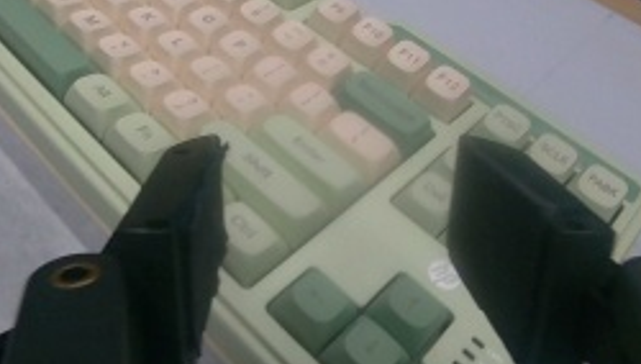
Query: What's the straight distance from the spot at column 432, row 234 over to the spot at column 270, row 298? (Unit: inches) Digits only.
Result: 2
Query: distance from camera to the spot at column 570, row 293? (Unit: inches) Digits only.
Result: 3
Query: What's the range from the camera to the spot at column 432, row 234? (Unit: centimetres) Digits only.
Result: 18
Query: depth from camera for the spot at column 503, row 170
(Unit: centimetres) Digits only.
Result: 9
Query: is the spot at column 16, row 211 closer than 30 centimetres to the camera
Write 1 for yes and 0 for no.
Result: 1
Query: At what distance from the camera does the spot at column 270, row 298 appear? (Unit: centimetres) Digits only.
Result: 15
